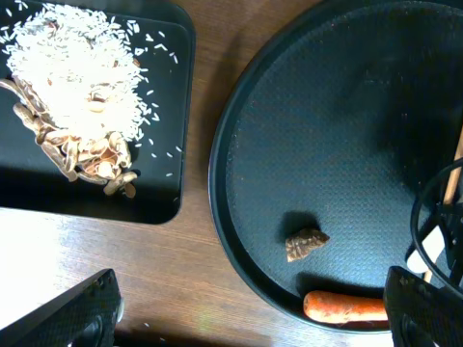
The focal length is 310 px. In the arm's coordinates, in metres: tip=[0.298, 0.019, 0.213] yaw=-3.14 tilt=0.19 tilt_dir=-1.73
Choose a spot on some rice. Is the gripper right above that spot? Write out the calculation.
Rice: pixel (70, 56)
Spot straight below the gripper: (246, 148)
Error right in the image: about -0.152 m
Error up in the image: about 0.083 m
Image right, in the arm's axes = (cos(yaw), sin(yaw)) = (cos(-3.14), sin(-3.14)) = (-1.000, -0.002)
Image up, in the arm's axes = (-sin(yaw), cos(yaw)) = (0.002, -1.000)
Move = error right * image right + error up * image up = -0.152 * (-1.000, -0.002) + 0.083 * (0.002, -1.000) = (0.152, -0.083) m
Target = tip + move = (0.298, 0.019) + (0.152, -0.083) = (0.450, -0.064) m
Distance to move = sqrt(0.152^2 + (-0.083)^2) = 0.173 m
Lined up (within 0.02 m)? 0.173 >= 0.02, so no
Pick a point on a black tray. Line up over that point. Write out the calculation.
Black tray: pixel (8, 176)
Spot straight below the gripper: (246, 148)
Error right in the image: about -0.236 m
Error up in the image: about -0.030 m
Image right, in the arm's axes = (cos(yaw), sin(yaw)) = (cos(-3.14), sin(-3.14)) = (-1.000, -0.002)
Image up, in the arm's axes = (-sin(yaw), cos(yaw)) = (0.002, -1.000)
Move = error right * image right + error up * image up = -0.236 * (-1.000, -0.002) + (-0.030) * (0.002, -1.000) = (0.236, 0.030) m
Target = tip + move = (0.298, 0.019) + (0.236, 0.030) = (0.534, 0.049) m
Distance to move = sqrt(0.236^2 + 0.030^2) = 0.238 m
Already lined up (within 0.02 m)? 0.238 >= 0.02, so no
